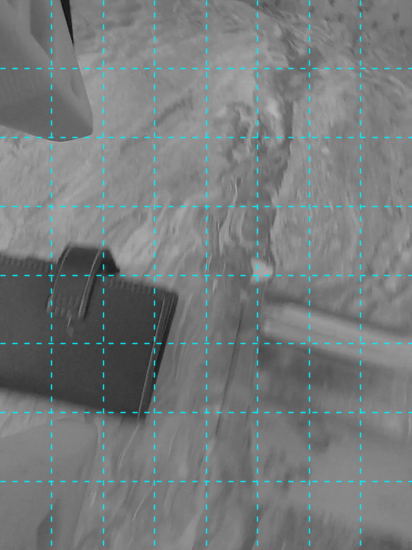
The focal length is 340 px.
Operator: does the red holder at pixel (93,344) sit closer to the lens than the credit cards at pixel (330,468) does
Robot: Nope
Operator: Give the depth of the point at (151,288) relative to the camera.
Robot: Around 7.1 inches
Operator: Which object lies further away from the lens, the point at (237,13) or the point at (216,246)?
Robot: The point at (237,13)
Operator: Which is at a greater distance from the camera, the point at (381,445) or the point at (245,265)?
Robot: The point at (245,265)
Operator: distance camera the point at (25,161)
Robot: Around 10.8 inches
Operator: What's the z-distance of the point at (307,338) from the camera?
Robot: Around 6.4 inches
